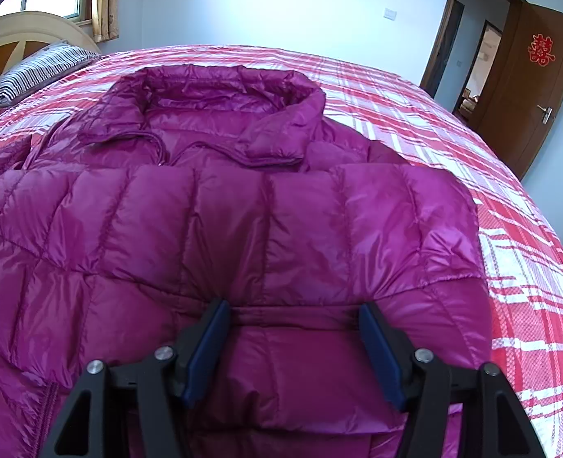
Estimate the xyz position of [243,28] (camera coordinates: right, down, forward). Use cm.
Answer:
(-28.3, -139.8, 131.1)

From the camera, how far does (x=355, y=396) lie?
3.05 inches

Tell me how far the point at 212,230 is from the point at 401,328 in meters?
0.101

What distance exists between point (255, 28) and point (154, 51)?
0.904 m

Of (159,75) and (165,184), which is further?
(159,75)

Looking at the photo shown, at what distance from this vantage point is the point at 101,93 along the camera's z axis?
0.340 meters

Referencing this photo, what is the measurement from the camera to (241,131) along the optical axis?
0.216m

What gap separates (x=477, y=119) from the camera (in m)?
1.562

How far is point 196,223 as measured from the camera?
0.397ft

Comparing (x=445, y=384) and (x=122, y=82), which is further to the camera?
(x=122, y=82)

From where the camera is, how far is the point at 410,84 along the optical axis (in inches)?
29.60

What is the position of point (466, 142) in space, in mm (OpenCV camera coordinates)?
(388, -190, 397)

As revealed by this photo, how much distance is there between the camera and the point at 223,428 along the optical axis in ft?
0.230

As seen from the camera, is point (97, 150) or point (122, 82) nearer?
point (97, 150)

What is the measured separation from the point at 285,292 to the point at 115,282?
0.271 feet

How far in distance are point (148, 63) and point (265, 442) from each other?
830mm

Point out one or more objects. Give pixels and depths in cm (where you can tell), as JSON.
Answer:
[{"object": "striped pillow", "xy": [41, 69]}, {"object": "magenta quilted puffer jacket", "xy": [234, 225], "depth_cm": 12.4}, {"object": "brown door", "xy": [545, 85]}]

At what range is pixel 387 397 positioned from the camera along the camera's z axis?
0.207 ft
